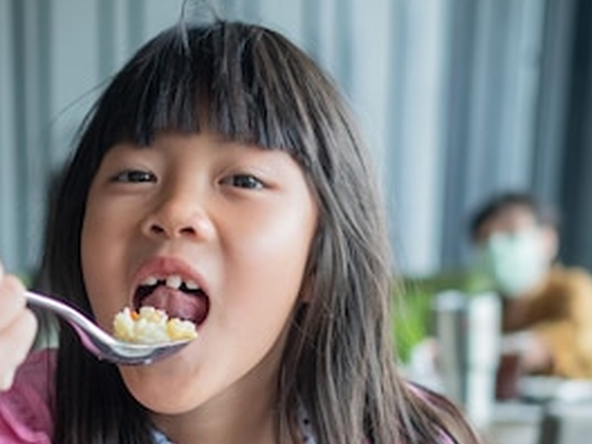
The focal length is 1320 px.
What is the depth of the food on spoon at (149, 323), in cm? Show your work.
Opposite edges: (112, 326), (196, 326)
Real size across the line of sight ≈ 6.3 cm
Size in the image = 196 - 112 = 84 px
Distance = focal length · real size / size in the image = 1320 · 6.3 / 84 = 99.0 cm
